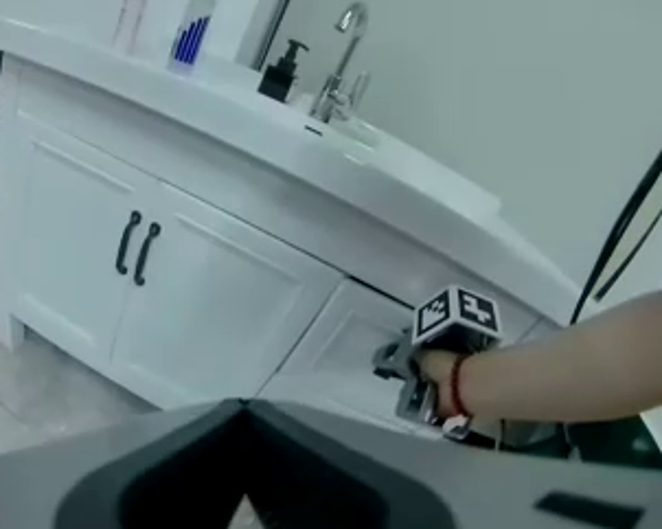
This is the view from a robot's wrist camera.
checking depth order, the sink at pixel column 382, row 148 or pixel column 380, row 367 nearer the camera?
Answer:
pixel column 380, row 367
